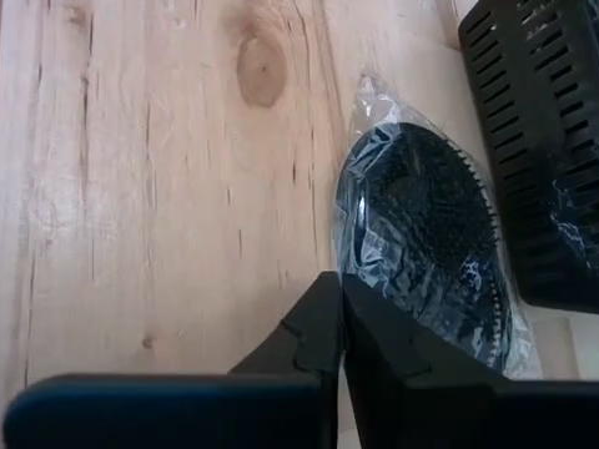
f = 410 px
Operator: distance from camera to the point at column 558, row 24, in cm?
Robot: 13.4 centimetres
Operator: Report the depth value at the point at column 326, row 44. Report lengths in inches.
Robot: 5.8 inches
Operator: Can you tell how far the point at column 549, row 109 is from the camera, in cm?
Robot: 13.6 centimetres
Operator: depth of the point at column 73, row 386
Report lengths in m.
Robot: 0.034 metres
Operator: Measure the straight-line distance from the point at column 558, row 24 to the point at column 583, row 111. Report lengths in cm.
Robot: 3.3 centimetres
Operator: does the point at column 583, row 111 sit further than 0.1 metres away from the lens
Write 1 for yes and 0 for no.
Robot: 1
